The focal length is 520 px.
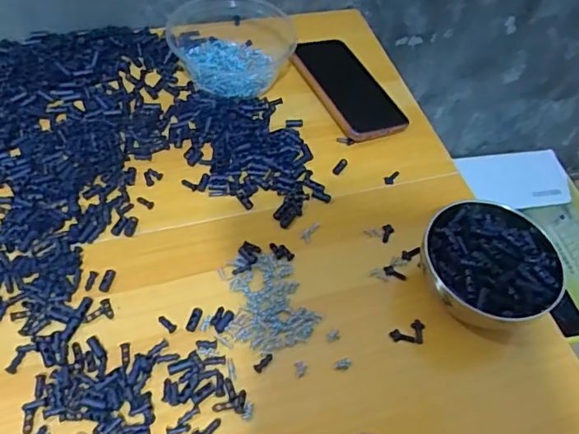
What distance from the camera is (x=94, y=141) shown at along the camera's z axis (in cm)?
51.5

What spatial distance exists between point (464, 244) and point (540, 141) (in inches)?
30.36

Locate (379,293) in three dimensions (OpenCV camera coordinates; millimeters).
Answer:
(77, 65, 448)

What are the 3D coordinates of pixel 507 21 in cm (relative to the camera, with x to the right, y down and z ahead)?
(33.7, -30.2, 80.9)

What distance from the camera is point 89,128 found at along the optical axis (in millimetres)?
526

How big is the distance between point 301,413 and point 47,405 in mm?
181

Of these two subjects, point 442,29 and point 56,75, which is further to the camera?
point 442,29

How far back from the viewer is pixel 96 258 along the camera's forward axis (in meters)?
0.444

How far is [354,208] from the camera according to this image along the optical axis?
0.502 meters

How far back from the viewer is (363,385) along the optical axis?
400 mm

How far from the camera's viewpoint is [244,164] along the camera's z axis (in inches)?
20.31

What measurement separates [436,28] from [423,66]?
0.205 ft

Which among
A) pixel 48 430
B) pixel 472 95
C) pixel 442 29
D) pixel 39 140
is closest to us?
pixel 48 430

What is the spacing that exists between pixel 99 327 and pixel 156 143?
0.660ft

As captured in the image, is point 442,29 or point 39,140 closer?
point 39,140

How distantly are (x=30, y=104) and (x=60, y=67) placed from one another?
0.055 metres

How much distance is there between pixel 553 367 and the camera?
1.351 ft

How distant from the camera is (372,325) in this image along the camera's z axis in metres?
0.431

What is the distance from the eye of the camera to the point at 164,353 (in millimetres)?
399

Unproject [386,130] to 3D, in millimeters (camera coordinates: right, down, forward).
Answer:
(103, -92, 556)

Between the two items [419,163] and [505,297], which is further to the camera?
[419,163]

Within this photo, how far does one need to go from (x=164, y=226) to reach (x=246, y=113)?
15.5 cm

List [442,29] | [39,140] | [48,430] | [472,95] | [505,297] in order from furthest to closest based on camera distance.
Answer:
[472,95] > [442,29] > [39,140] > [505,297] > [48,430]
